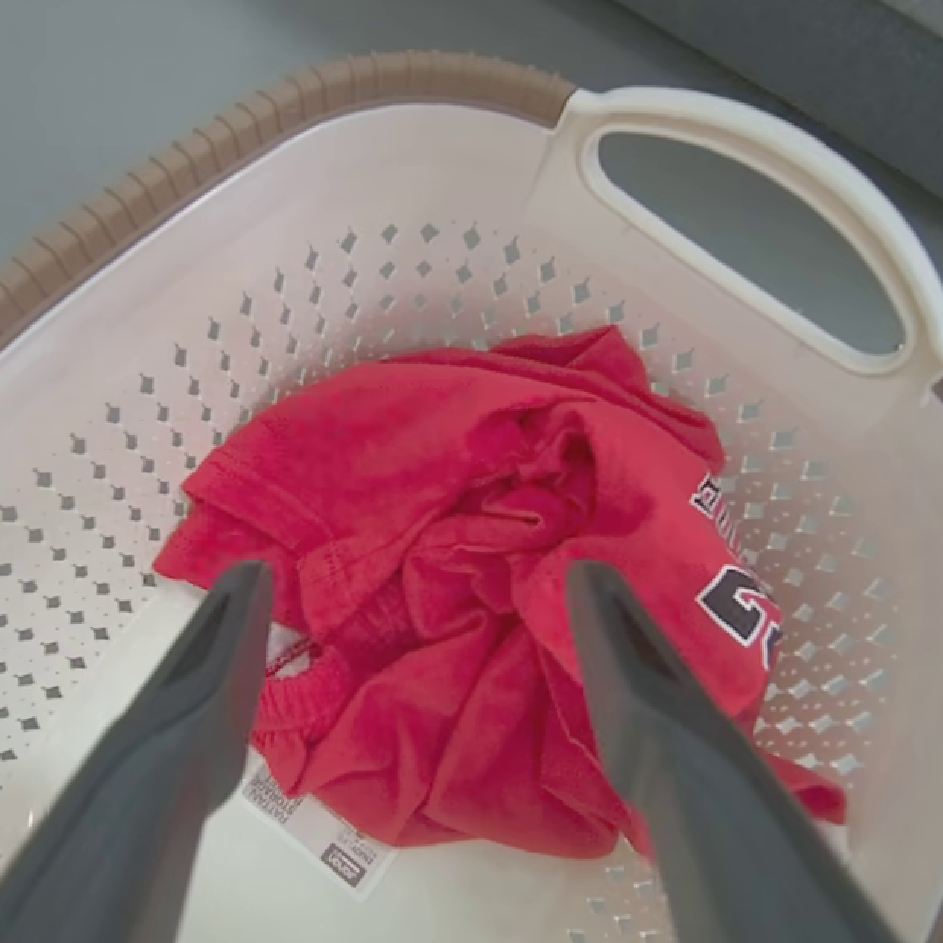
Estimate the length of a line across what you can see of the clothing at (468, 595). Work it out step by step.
True size ≈ 16.5 cm
Opposite edges: (388, 361), (558, 854)
Size in the image = √((558 − 388)² + (854 − 361)²) = 521 px
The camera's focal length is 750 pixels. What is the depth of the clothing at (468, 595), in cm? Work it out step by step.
Distance from the camera = focal length × true size ÷ size in the image = 750 × 16.5 ÷ 521 = 23.8 cm
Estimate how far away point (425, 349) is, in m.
0.240
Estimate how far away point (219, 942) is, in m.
0.263
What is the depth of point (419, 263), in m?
0.215
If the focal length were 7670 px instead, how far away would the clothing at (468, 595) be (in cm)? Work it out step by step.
Distance from the camera = focal length × true size ÷ size in the image = 7670 × 16.5 ÷ 521 = 242.9 cm
